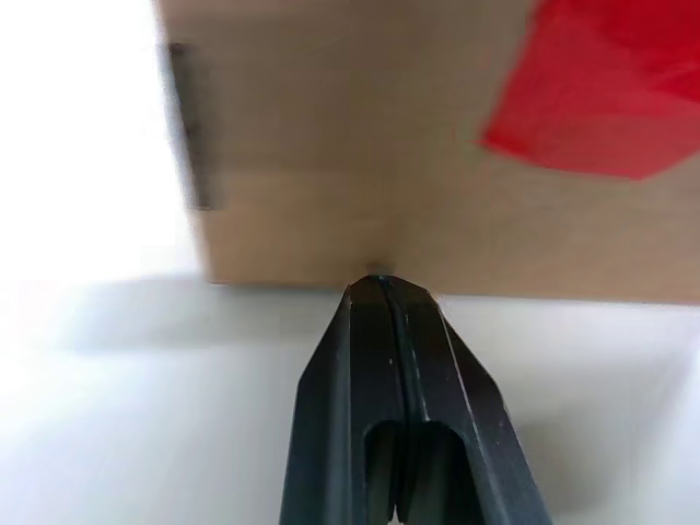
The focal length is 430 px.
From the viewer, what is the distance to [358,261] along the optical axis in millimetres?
91

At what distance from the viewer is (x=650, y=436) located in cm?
9.8

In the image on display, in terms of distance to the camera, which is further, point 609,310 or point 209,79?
point 609,310

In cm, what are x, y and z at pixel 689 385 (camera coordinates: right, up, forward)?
(8.4, -3.0, 10.5)

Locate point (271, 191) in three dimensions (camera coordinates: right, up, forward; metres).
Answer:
(-0.014, 0.013, 0.075)

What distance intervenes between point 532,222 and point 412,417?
0.049 meters

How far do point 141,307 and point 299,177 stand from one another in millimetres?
54

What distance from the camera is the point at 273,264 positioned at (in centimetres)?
9.2

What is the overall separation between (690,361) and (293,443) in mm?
108

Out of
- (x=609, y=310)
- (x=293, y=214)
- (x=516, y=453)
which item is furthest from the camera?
(x=609, y=310)

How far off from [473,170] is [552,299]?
0.170 feet

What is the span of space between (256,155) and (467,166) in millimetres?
35

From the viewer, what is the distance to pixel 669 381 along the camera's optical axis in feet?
0.346

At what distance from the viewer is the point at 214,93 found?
61mm

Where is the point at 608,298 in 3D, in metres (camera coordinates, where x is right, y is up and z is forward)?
(0.067, -0.009, 0.110)

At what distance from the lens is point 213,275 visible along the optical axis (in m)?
0.098

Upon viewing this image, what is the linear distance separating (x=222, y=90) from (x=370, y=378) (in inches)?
1.81

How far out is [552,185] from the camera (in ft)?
0.252

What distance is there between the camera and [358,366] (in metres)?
0.062

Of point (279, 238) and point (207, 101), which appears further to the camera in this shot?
point (279, 238)

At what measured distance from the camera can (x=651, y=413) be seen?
0.332ft

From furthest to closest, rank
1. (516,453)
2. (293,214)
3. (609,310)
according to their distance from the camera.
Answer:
(609,310) → (293,214) → (516,453)
